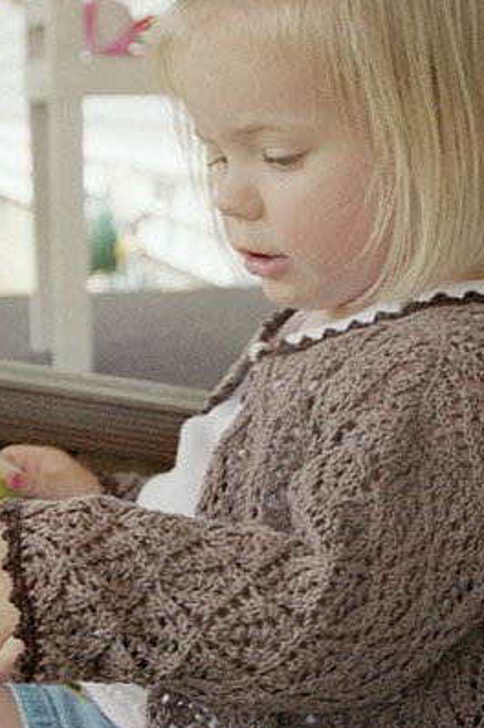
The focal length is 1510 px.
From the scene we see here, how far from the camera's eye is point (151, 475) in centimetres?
139

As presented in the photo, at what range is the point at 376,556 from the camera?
828 millimetres

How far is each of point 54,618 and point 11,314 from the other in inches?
149

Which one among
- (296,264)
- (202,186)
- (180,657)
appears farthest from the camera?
(202,186)

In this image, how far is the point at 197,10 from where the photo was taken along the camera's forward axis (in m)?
1.01

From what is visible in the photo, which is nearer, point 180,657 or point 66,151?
point 180,657

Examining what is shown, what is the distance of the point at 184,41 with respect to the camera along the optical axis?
3.32 feet

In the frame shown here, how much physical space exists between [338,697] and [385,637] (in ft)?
0.18

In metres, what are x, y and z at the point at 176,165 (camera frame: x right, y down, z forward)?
(-0.25, -0.76, 5.83)

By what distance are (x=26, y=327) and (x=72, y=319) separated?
1.18m

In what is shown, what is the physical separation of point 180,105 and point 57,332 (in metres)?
2.05

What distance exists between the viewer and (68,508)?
0.87 meters

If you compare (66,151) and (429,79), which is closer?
(429,79)

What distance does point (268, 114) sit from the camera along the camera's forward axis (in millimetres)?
961

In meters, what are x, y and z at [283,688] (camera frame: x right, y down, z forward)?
(0.02, 0.18, 0.85)

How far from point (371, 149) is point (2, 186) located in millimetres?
9068

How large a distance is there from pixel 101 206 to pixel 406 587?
6158 mm

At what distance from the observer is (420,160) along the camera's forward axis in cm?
95

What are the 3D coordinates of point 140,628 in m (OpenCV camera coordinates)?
(-0.06, 0.15, 0.85)

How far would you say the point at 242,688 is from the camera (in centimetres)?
86

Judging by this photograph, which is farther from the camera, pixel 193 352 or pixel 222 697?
pixel 193 352

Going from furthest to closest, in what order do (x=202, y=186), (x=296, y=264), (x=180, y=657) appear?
(x=202, y=186)
(x=296, y=264)
(x=180, y=657)

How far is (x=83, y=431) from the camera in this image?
4.51 feet
